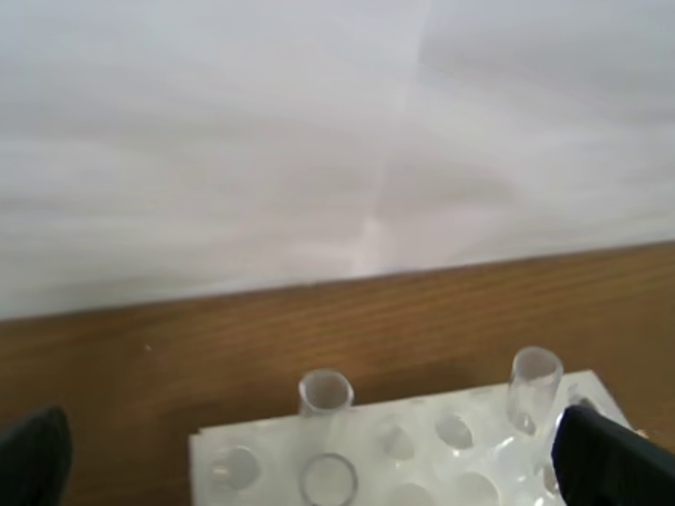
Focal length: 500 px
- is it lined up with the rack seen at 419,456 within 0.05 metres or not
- No
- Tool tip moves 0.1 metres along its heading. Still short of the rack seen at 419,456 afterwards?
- No
